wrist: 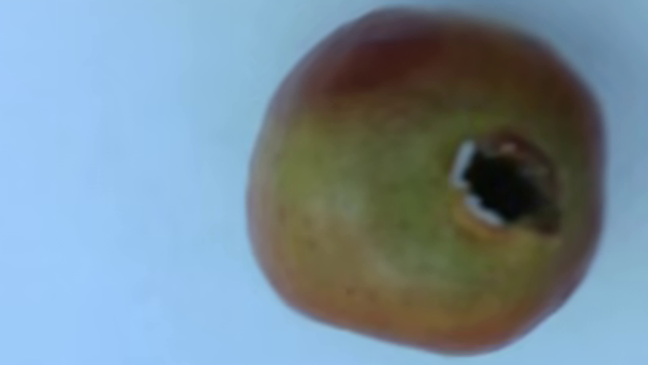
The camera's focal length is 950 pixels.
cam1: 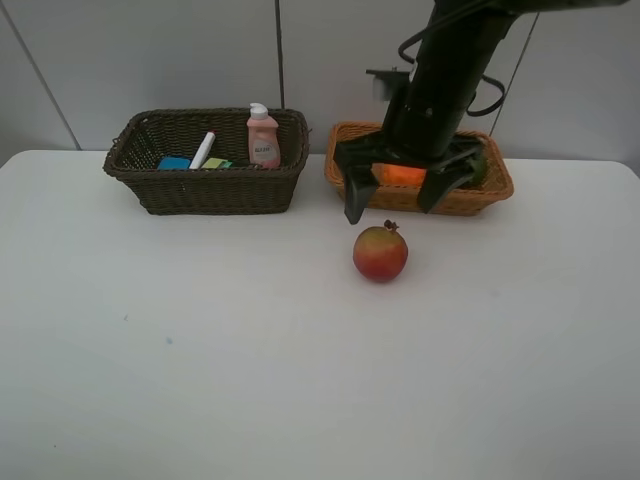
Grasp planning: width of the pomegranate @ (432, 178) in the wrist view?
The span of the pomegranate @ (432, 178) in the wrist view from edge to edge is 7.3 cm.
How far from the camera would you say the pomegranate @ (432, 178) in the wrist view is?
From where the picture was taken, the pomegranate @ (432, 178) in the wrist view is about 17.9 cm away.
